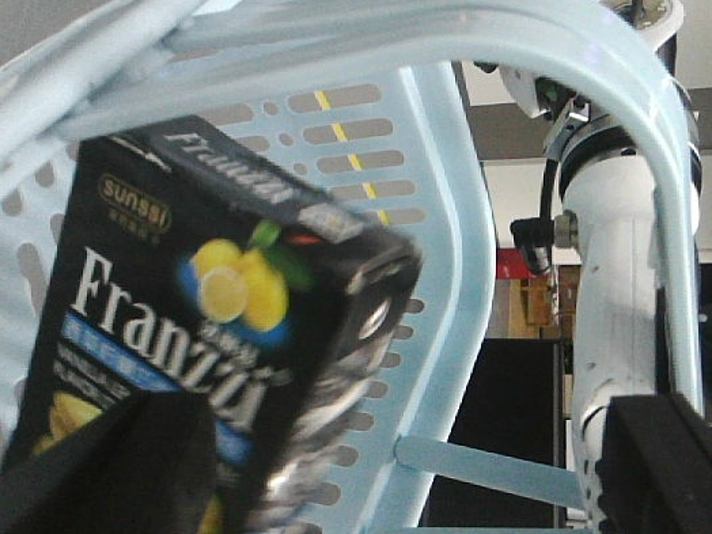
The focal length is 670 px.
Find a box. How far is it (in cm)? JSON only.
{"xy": [214, 276], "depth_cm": 18.8}
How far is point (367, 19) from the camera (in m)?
0.15
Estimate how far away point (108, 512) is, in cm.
8.3
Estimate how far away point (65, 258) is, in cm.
21.2
